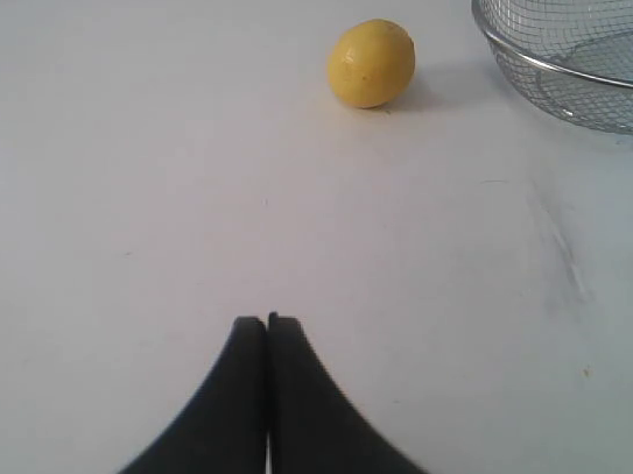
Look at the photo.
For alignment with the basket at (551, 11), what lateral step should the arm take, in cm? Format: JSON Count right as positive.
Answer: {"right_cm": 22.1}
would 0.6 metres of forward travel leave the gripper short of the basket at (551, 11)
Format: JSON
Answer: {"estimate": false}
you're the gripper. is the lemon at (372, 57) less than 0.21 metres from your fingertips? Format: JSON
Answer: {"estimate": false}
